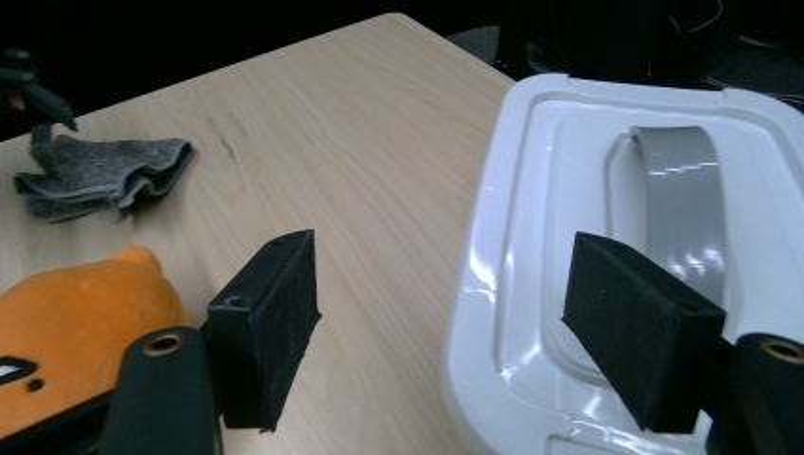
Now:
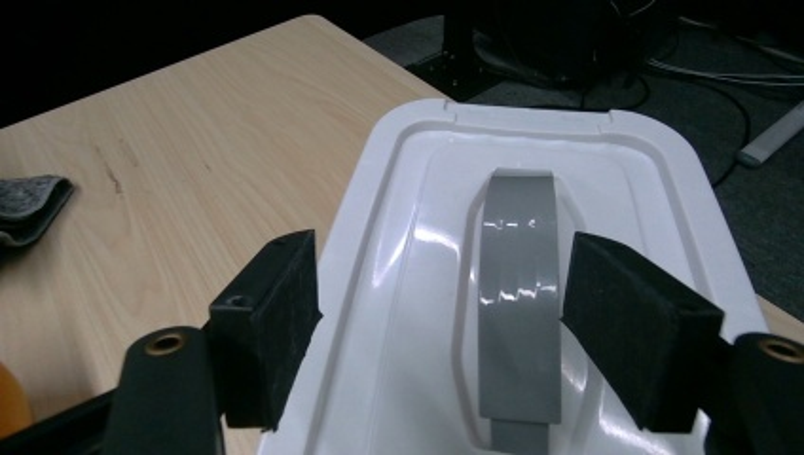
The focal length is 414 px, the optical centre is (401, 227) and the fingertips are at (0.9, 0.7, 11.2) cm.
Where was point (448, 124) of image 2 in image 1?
[572, 94]
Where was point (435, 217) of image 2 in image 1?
[570, 174]
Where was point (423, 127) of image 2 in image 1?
[549, 97]
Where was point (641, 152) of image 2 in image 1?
[758, 126]
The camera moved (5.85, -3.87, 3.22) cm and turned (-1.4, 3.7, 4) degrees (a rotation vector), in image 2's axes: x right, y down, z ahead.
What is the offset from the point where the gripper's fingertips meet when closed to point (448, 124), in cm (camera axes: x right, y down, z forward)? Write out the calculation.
Match in image 1: (572, 94)
Lens distortion: small
With the camera's turn undone = (572, 94) rotated by (1.4, -3.7, -4) degrees = (533, 75)
Shift in x = 533 − 448 = 85 px
Pixels from centre = 533 − 401 = 132 px
Depth = (focal length × move right − pixels from centre × move ahead) / shift = (414 × 5.85 − 132 × 3.22) / 85 = (2421.9 − 425.04) / 85 = 1996.86 / 85 = 23.5 cm
Right of the camera = (x − centre x) × depth / focal length = (448 − 401) × 23.5 / 414 = 2.7 cm
Down from the camera = (y − centre y) × depth / focal length = (124 − 227) × 23.5 / 414 = -5.8 cm
From the fingertips = (right, down, depth) − fingertips = (2.7, -5.8, 23.5) − (0.9, 0.7, 11.2) = (1.8, -6.5, 12.3) cm
Is that point where the fingertips would close? no
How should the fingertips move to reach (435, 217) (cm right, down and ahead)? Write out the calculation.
Match in image 1: (570, 174)
Lens distortion: small
With the camera's turn undone = (570, 174) rotated by (1.4, -3.7, -4) degrees = (536, 155)
Shift in x = 536 − 435 = 101 px
Pixels from centre = 536 − 401 = 135 px
Depth = (focal length × move right − pixels from centre × move ahead) / shift = (414 × 5.85 − 135 × 3.22) / 101 = (2421.9 − 434.7) / 101 = 1987.2 / 101 = 19.7 cm
Right of the camera = (x − centre x) × depth / focal length = (435 − 401) × 19.7 / 414 = 1.6 cm
Down from the camera = (y − centre y) × depth / focal length = (217 − 227) × 19.7 / 414 = -0.5 cm
From the fingertips = (right, down, depth) − fingertips = (1.6, -0.5, 19.7) − (0.9, 0.7, 11.2) = (0.7, -1.2, 8.5) cm
Is that point where the fingertips would close? no
